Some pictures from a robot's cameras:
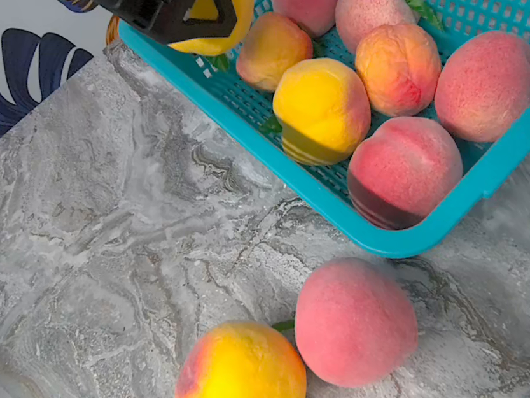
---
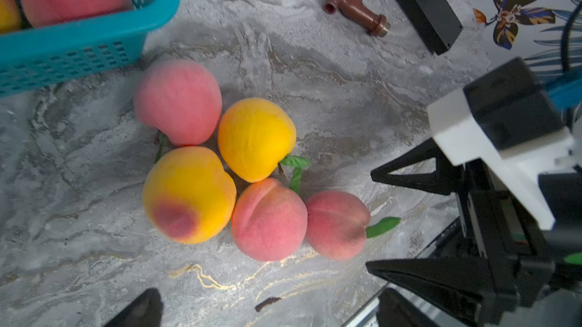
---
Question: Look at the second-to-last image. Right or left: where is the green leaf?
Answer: right

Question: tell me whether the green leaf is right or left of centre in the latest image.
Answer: right

